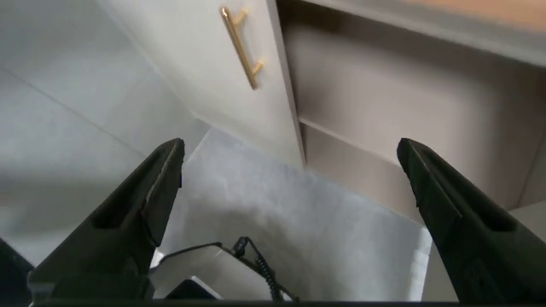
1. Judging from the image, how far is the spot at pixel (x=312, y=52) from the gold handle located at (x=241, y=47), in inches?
11.8 in
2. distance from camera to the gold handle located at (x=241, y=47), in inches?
13.0 in
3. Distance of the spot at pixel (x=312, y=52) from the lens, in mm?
589 mm
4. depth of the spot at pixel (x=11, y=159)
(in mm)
528 mm
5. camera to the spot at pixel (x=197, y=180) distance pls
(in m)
1.019 m
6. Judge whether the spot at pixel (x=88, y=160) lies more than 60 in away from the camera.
nope
